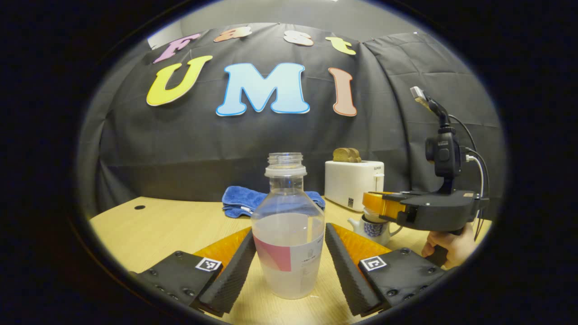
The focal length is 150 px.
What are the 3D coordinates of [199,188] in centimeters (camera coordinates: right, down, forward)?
(-36.2, 10.3, 49.7)

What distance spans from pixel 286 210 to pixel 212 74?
0.721 metres

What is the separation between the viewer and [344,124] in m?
0.581

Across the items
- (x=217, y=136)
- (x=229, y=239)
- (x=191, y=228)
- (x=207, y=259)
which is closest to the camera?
(x=207, y=259)

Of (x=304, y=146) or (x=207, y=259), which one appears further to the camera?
(x=304, y=146)

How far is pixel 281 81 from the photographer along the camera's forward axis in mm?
514

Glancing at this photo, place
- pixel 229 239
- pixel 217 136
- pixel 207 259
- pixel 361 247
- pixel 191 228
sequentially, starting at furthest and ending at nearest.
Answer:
pixel 217 136, pixel 191 228, pixel 229 239, pixel 361 247, pixel 207 259

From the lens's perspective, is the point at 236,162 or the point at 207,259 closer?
the point at 207,259

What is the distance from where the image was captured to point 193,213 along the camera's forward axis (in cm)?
39.6

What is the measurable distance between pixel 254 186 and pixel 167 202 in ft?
1.386

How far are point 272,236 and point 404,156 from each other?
2.709 feet

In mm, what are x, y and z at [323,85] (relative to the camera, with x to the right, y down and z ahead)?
(160, -426, 553)

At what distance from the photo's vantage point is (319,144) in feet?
1.861

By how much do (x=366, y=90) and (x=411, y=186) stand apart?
649 mm

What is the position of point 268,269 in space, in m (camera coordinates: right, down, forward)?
(-0.020, 0.116, 0.108)

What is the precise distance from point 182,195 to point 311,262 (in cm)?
61.4

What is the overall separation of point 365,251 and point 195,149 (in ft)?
1.987

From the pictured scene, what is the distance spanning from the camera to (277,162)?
11.3 centimetres

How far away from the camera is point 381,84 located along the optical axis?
0.606m

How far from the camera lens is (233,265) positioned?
70 mm

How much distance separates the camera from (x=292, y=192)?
0.115m

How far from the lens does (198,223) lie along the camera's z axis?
0.339 m
